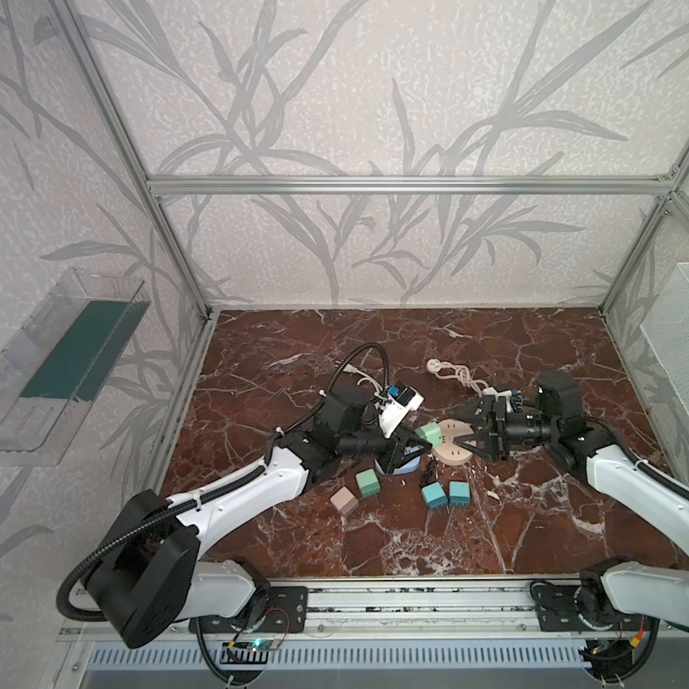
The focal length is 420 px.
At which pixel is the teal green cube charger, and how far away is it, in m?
(459, 490), 0.878 m
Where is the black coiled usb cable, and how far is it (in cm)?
(430, 476), 90.7 cm
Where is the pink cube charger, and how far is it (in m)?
(343, 499), 0.859 m
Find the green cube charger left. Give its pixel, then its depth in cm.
(370, 485), 87.8 cm
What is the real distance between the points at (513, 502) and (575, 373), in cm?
40.5
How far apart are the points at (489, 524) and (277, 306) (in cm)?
83.5
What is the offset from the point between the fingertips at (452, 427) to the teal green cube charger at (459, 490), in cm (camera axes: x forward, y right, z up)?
9.6, 2.9, -15.0
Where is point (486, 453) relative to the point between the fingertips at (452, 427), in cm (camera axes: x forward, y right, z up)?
-2.9, 5.6, -4.0
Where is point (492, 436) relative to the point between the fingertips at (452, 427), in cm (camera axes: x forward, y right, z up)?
-5.4, 6.2, -0.5
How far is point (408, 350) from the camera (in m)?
1.147
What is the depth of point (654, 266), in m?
1.076
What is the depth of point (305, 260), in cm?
115.8
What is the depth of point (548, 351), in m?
1.151
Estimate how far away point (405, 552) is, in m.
0.818
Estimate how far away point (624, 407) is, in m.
1.033
